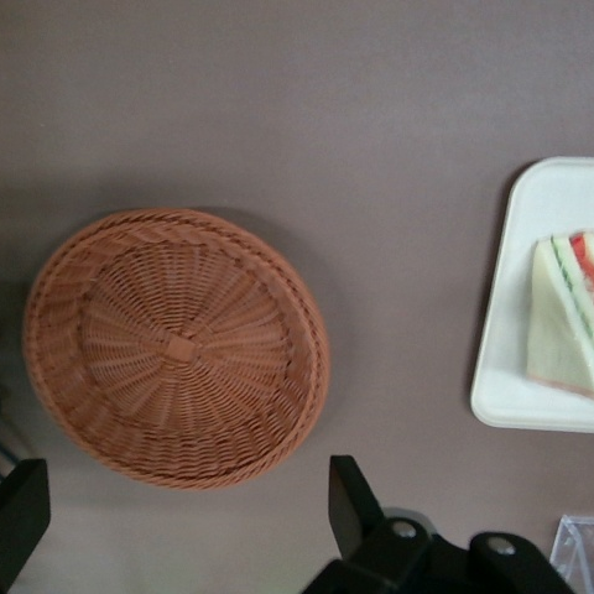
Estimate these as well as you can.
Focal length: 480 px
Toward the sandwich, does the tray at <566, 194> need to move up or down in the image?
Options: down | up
down
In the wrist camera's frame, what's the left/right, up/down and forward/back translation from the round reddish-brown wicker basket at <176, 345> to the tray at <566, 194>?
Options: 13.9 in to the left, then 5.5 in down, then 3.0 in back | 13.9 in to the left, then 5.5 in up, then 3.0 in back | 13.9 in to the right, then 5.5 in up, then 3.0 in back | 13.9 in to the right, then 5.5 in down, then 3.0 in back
13.9 in to the right, then 5.5 in up, then 3.0 in back
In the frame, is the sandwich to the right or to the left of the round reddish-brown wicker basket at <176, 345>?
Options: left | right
right
